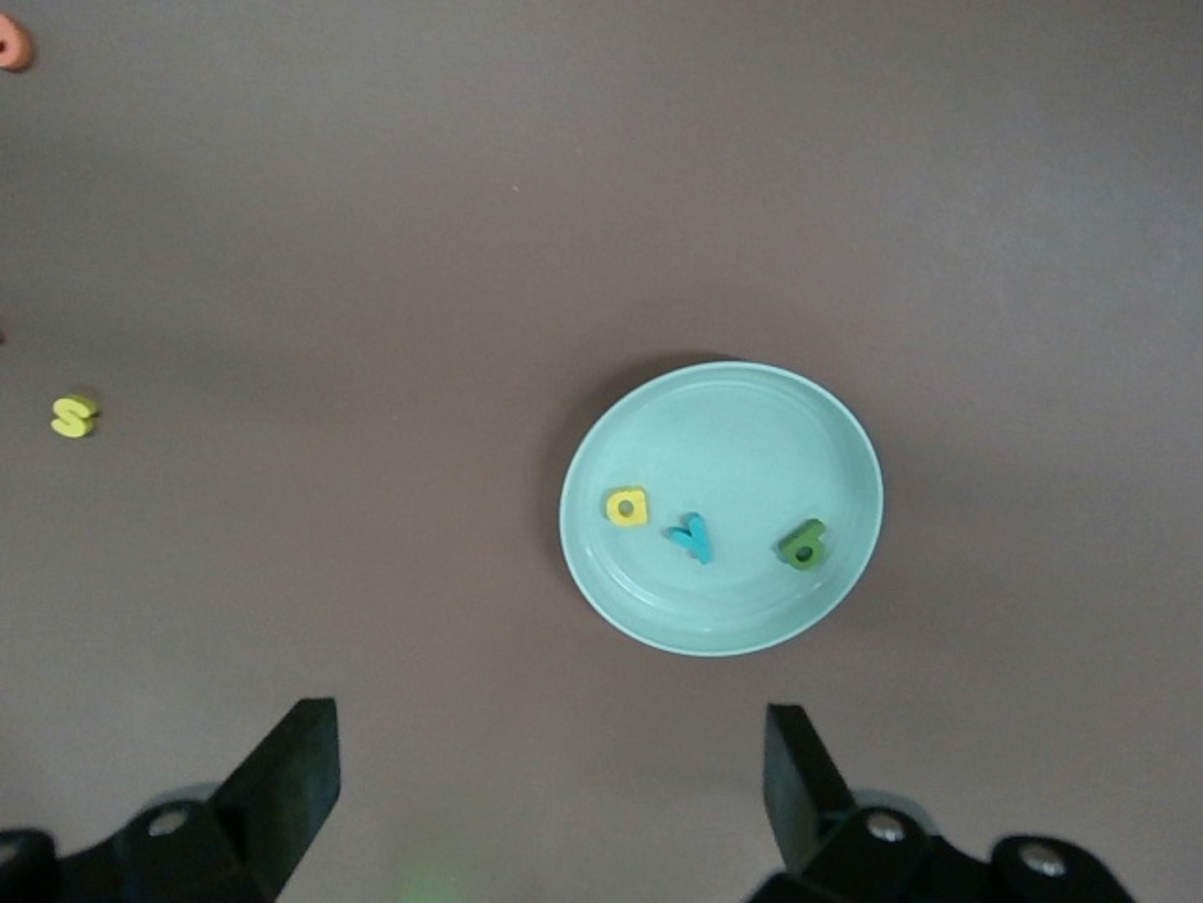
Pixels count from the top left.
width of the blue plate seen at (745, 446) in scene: 198 millimeters
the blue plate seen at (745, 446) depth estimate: 451 millimeters
